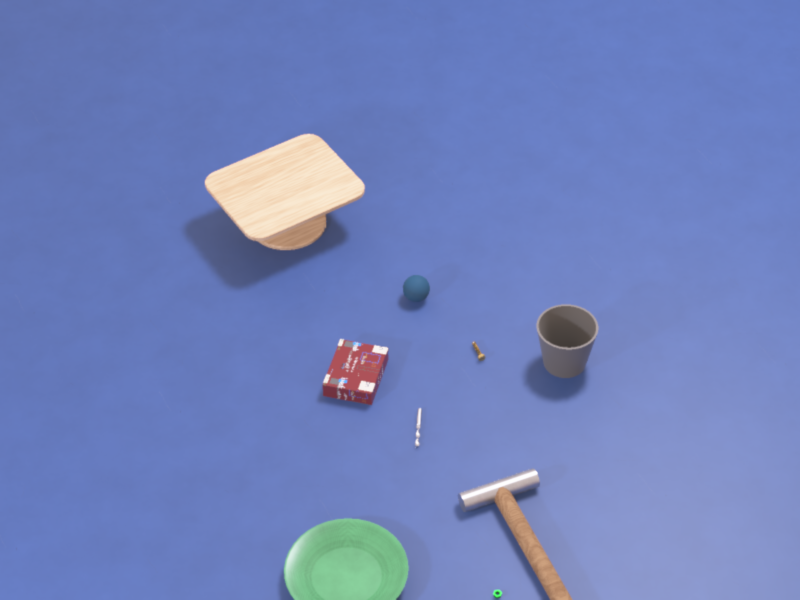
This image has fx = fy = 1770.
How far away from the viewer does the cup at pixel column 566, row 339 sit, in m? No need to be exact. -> 2.6 m
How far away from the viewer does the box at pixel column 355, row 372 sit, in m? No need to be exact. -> 2.5 m
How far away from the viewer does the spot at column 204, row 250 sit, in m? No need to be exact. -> 2.8 m
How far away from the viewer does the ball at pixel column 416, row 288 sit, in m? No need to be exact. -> 2.6 m
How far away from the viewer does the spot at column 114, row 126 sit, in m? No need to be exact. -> 3.0 m
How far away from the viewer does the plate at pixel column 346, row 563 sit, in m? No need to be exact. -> 2.3 m
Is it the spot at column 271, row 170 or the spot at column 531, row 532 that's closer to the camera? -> the spot at column 531, row 532
